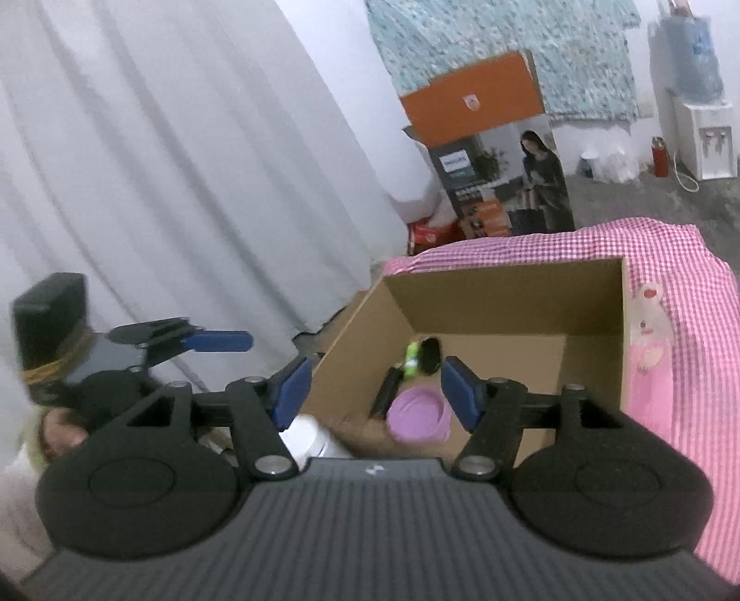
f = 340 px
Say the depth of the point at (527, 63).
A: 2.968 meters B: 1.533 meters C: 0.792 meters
C: 0.792 meters
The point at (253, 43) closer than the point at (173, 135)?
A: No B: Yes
A: No
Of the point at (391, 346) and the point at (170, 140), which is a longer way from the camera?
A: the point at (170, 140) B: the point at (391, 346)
A: the point at (170, 140)
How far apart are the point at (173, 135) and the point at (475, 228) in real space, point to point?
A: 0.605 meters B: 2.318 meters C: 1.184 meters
C: 1.184 meters
